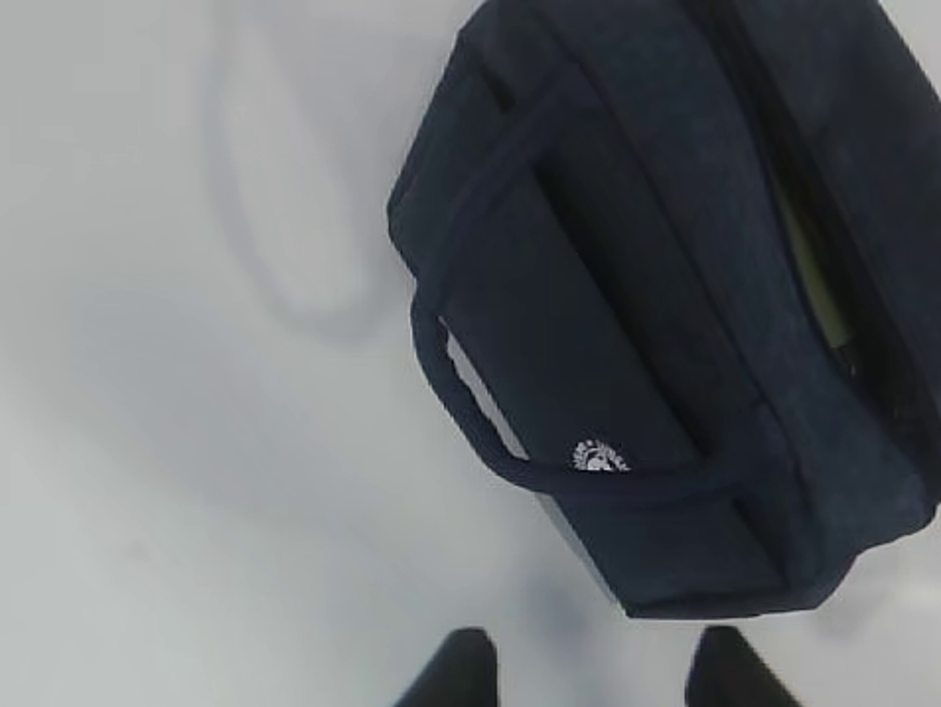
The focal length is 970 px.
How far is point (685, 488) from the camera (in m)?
0.302
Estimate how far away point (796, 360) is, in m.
0.297
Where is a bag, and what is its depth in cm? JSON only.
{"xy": [728, 267], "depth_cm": 28.9}
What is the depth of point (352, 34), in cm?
45.4
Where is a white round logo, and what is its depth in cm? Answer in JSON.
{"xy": [602, 453], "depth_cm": 37.3}
